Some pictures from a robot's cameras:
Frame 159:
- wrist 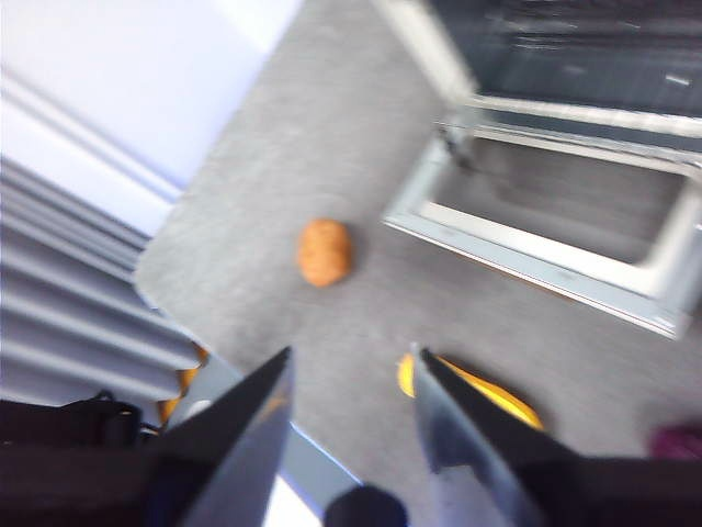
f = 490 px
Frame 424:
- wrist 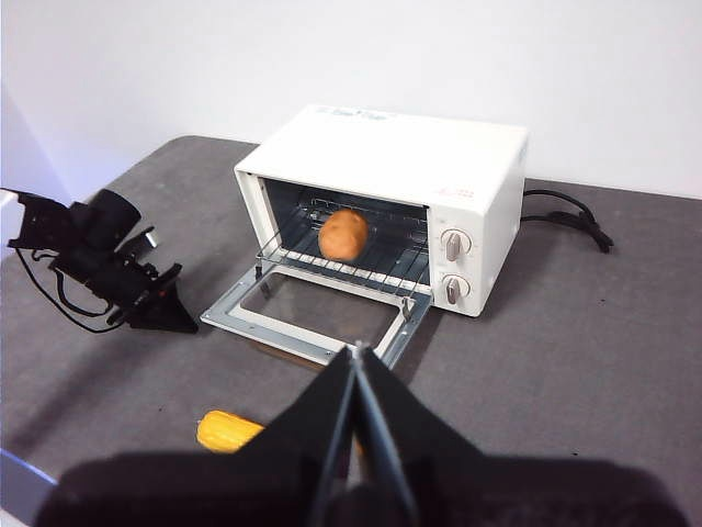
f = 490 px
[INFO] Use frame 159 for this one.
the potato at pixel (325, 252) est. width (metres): 0.071
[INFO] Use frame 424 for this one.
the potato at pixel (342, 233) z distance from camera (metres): 0.682
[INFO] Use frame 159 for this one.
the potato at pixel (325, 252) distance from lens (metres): 0.566
